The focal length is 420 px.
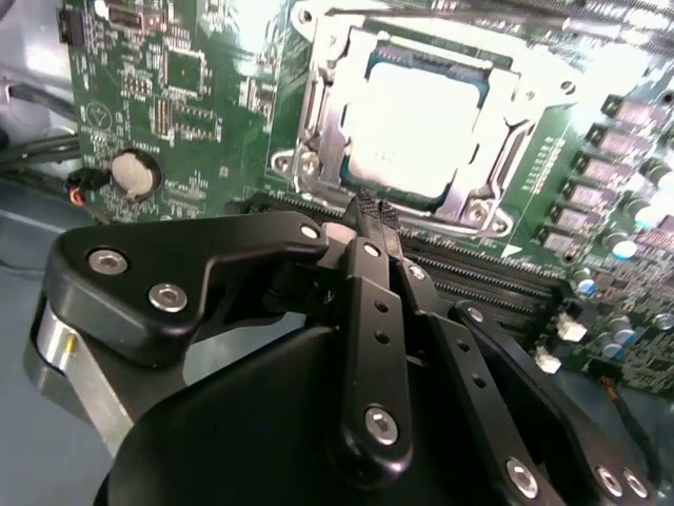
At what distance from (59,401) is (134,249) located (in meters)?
0.033

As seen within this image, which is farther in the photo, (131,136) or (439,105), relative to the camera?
(131,136)

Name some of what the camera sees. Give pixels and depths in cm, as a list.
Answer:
- motherboard (189,96): 17.0 cm
- cpu cover (315,125): 16.0 cm

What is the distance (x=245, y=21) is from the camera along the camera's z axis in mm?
151

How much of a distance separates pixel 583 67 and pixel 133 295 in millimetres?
151

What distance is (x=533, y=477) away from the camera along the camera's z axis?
66mm

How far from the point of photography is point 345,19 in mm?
141

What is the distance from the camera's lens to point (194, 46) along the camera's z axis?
0.522ft

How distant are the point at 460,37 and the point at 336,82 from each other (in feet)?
0.145

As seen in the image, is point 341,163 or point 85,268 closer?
point 85,268

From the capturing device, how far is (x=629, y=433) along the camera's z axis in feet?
0.570

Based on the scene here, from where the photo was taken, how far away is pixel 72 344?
0.234ft

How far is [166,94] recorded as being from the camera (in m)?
0.171

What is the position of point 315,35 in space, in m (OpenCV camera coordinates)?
(-0.007, -0.075, 0.145)

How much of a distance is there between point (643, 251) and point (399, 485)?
0.157m

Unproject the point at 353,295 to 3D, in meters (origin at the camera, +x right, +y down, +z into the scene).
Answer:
(0.004, 0.010, 0.092)

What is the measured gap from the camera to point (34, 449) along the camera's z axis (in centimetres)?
12.6

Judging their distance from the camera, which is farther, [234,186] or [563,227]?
[234,186]
